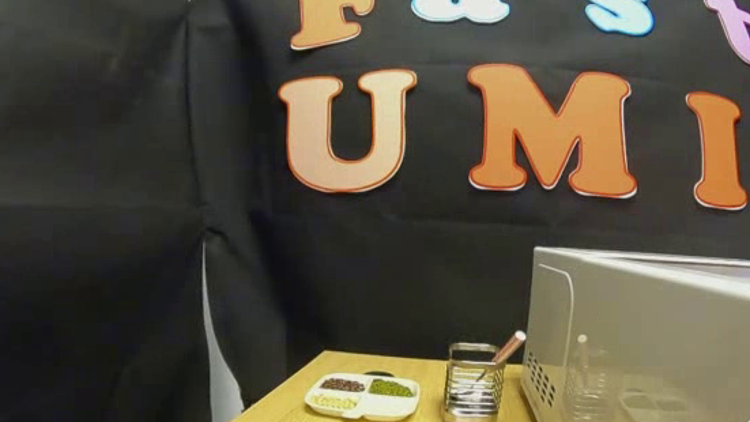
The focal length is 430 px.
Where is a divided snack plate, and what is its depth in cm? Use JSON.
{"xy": [369, 406], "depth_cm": 58.8}
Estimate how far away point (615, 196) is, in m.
0.761
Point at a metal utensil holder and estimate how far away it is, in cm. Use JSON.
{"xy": [473, 372], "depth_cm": 55.6}
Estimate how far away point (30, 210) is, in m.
0.573
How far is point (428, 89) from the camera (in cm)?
86.8
